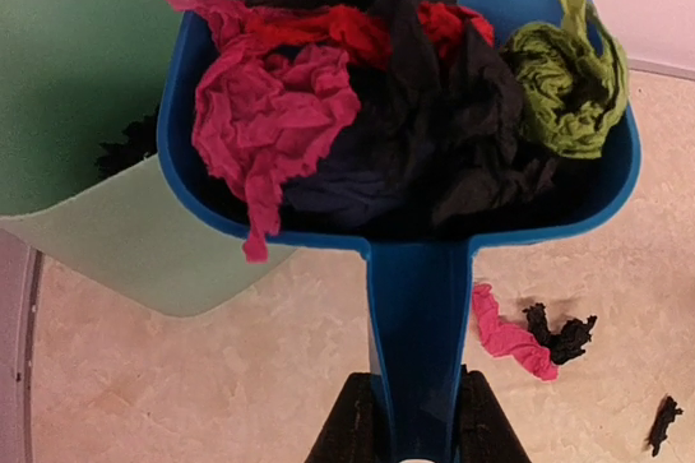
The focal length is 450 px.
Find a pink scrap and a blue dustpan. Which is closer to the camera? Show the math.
Pink scrap: pixel (503, 338), depth ≈ 38.0 cm
Blue dustpan: pixel (421, 281), depth ≈ 8.5 cm
Compare the depths: 8.5 < 38.0
Closer: blue dustpan
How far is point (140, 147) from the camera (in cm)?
34.2
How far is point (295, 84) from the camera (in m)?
0.09
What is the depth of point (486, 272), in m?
0.42
